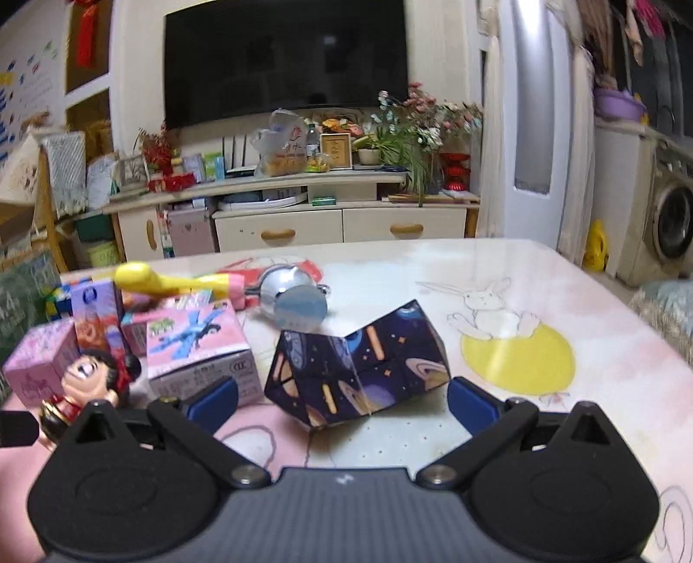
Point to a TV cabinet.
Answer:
[302, 216]

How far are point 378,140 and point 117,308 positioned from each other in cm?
136.0

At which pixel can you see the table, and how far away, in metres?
(562, 303), 0.292 metres

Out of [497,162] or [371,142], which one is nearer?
[497,162]

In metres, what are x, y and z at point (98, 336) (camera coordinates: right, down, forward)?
(-0.205, 0.027, 0.211)

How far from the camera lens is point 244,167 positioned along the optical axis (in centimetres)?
138.2

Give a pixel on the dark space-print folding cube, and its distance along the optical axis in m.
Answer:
[357,366], 0.196 m

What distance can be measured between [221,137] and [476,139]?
48.34 inches

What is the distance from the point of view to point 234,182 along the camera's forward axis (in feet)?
4.039

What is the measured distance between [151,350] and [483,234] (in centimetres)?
136.8

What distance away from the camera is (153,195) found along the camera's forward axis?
117.6 cm

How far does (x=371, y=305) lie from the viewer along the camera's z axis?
309 millimetres

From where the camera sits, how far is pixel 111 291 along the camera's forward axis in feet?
0.710

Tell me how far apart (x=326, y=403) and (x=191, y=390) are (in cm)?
8.2

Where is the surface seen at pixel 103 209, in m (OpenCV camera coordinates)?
(-1.138, -0.443, 1.167)

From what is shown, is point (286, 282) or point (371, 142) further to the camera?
point (371, 142)

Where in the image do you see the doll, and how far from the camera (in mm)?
(89, 380), 153 mm

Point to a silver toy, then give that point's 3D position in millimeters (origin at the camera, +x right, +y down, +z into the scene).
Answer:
[289,294], at (-41, -7, 240)

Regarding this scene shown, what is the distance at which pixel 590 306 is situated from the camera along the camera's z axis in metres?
0.285

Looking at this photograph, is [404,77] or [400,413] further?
[404,77]

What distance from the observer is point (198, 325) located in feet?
0.649

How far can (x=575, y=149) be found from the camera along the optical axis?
0.945 metres
